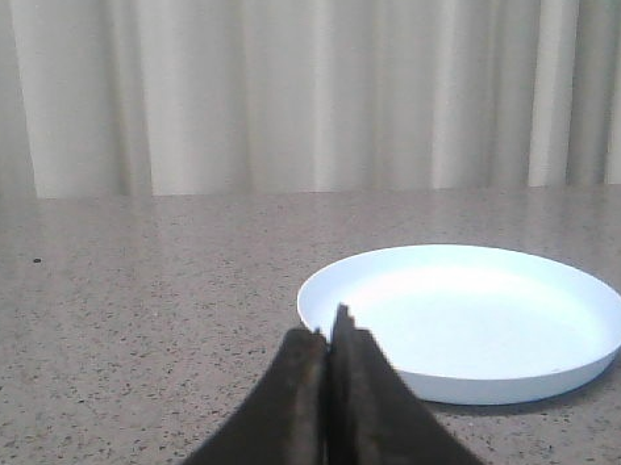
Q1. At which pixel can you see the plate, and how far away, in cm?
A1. <475, 321>, 39.3 cm

